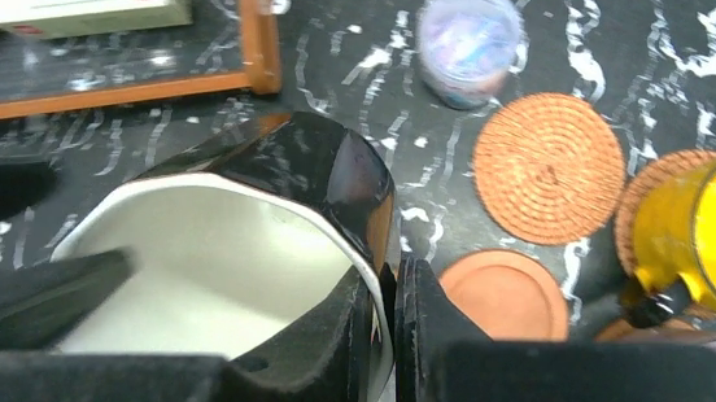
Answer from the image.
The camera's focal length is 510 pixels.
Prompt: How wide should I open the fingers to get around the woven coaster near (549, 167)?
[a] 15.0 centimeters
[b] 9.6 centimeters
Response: [b]

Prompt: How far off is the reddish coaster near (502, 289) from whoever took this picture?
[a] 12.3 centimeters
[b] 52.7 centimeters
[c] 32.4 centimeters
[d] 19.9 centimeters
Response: [c]

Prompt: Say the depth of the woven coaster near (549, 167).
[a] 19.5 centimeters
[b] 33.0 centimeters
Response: [b]

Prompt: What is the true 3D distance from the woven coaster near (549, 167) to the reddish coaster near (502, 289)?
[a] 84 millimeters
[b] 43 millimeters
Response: [a]

